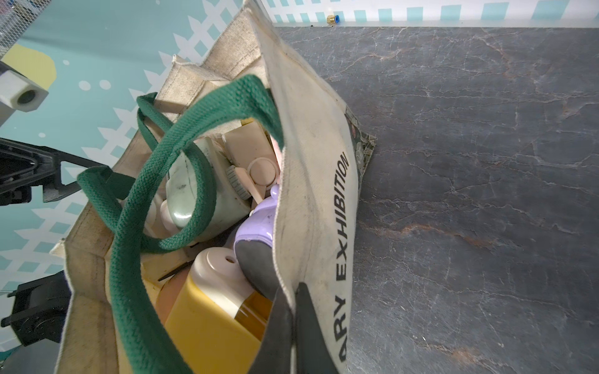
From the camera, how far is pixel (x=395, y=283)? No need to be exact. Around 236 mm.
depth of pixel (x=465, y=35)
No need to be exact. Somewhere near 317 mm.
Tell me the distance between the camera and pixel (x=462, y=345). No need to be exact. That's 193 mm.
As seen in the photo, which lies farther from the camera: pixel (x=496, y=306) or pixel (x=428, y=152)? That would be pixel (x=428, y=152).
From this vantage point, how far off is pixel (x=379, y=305)? No need to be exact. Estimated at 235 mm.
Not the pixel distance, the real one: how far is pixel (x=428, y=152) from pixel (x=462, y=345)? No need to be exact. That's roughly 196 mm.
If I drew a straight line from pixel (x=115, y=95) to pixel (x=379, y=305), how long would it be? No need to be exact. Looks like 716 mm.
